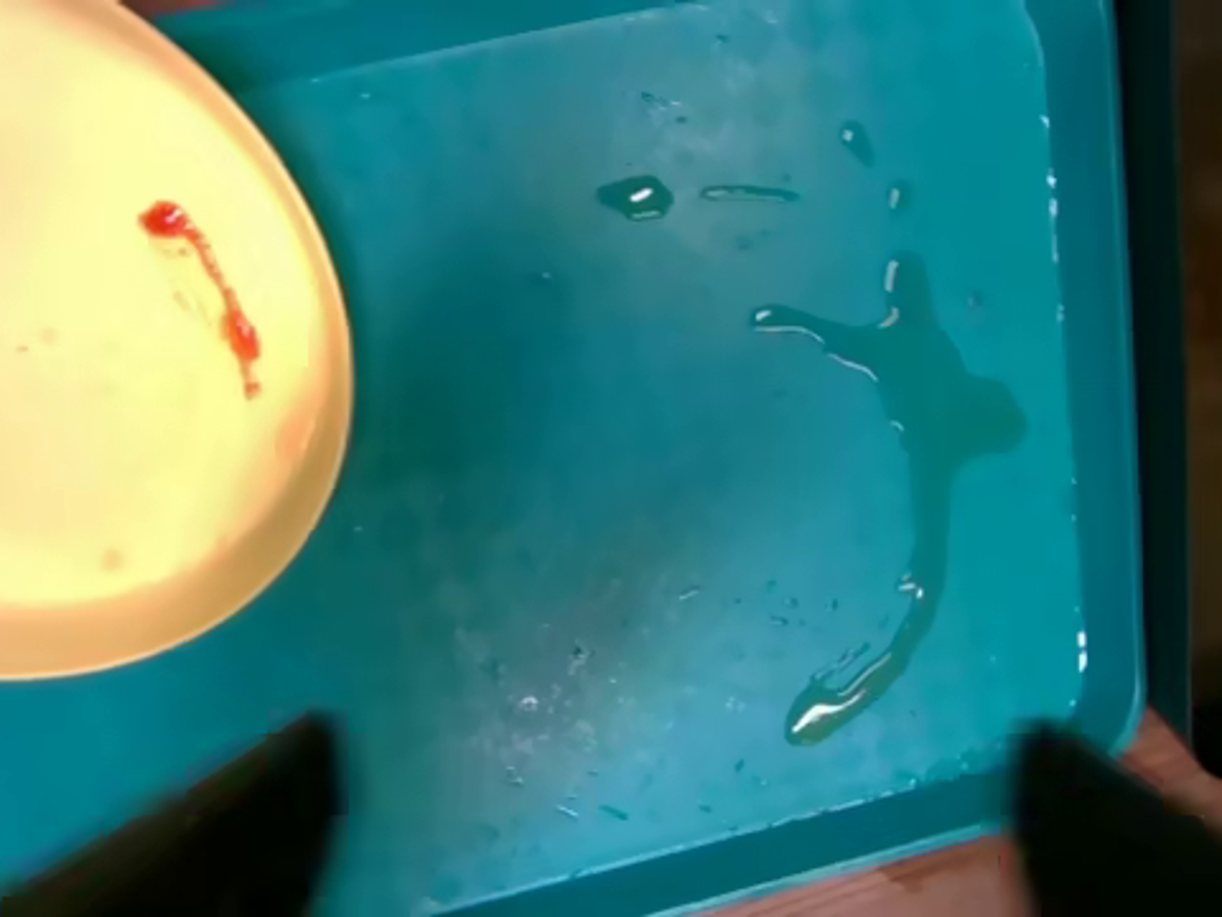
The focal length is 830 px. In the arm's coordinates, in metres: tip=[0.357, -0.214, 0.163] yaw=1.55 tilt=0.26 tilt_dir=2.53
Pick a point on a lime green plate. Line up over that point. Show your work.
Lime green plate: pixel (52, 383)
Going straight down, the gripper lands at: (596, 442)
Offset right in the image ≈ -0.148 m
Offset up in the image ≈ 0.020 m
Image right, in the arm's axes = (cos(yaw), sin(yaw)) = (cos(1.55), sin(1.55)) = (0.021, 1.000)
Image up, in the arm's axes = (-sin(yaw), cos(yaw)) = (-1.000, 0.021)
Move = offset right * image right + offset up * image up = -0.148 * (0.021, 1.000) + 0.020 * (-1.000, 0.021) = (-0.023, -0.148) m
Goal = tip + move = (0.357, -0.214) + (-0.023, -0.148) = (0.334, -0.362) m
Distance to move = sqrt((-0.023)^2 + (-0.148)^2) = 0.150 m
Lined up before moving (within 0.02 m)? 0.150 >= 0.02, so no
